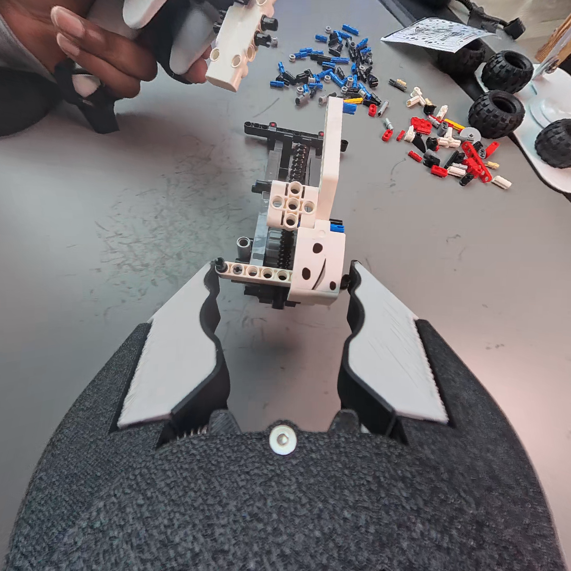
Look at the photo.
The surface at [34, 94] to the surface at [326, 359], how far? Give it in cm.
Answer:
33.8 cm
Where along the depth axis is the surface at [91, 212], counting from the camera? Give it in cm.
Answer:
19.3 cm
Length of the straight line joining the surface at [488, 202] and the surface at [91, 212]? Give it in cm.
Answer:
37.3 cm
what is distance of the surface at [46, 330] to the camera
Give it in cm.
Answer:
16.0 cm
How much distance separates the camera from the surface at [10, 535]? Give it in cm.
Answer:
12.3 cm
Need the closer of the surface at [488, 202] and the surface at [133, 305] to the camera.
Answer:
the surface at [133, 305]
